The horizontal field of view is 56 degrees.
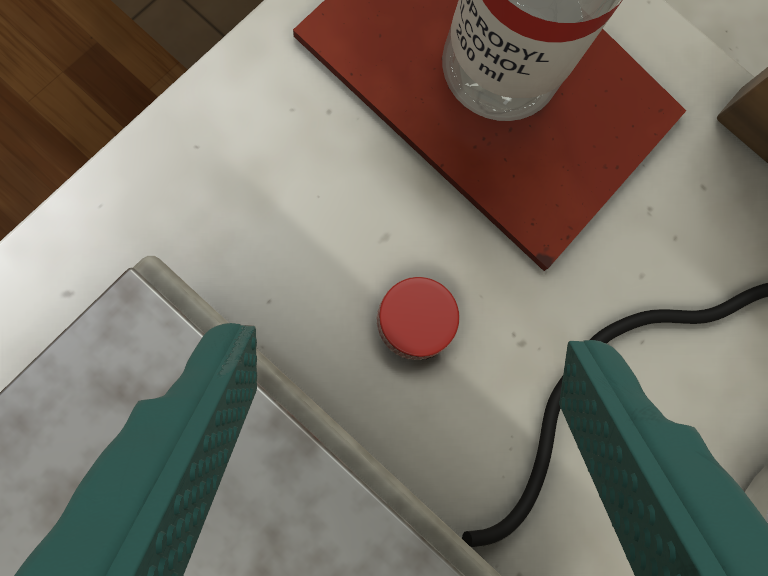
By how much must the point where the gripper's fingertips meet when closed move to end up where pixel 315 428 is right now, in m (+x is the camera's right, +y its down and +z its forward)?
(-0.028, 0.026, 0.059)

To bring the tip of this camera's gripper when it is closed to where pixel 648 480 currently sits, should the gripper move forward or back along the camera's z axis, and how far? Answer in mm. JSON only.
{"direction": "back", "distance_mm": 55}

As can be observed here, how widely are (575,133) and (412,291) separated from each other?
0.350ft

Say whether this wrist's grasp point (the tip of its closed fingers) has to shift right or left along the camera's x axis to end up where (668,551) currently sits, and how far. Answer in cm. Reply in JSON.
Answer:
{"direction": "right", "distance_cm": 3.4}

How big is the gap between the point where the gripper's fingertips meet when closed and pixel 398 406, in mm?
136

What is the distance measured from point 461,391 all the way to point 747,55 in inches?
10.82

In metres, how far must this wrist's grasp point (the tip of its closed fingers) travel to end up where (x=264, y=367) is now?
0.076

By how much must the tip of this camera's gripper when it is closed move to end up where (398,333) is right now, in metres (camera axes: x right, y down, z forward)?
(0.000, 0.000, 0.124)

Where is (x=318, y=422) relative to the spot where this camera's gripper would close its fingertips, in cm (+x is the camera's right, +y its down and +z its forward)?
(-2.7, 2.5, 6.0)

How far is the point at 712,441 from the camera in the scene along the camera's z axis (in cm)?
30.9

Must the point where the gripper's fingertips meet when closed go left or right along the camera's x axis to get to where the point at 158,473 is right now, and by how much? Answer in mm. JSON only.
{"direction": "left", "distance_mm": 40}

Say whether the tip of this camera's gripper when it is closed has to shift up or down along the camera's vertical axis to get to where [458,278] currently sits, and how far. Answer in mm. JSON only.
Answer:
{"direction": "up", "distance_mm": 22}

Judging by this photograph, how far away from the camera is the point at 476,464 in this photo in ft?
0.978

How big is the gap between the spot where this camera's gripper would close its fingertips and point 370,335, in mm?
137

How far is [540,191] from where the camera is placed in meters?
0.316

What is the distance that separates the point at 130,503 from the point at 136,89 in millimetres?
1186

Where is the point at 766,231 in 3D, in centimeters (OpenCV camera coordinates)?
(17.5, -2.6, 32.9)

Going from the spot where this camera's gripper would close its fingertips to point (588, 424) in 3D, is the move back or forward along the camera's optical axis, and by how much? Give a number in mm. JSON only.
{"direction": "back", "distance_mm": 25}

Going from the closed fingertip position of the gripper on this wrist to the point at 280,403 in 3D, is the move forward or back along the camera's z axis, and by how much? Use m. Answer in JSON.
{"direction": "forward", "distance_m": 0.060}

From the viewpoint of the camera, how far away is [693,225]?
32.6 cm
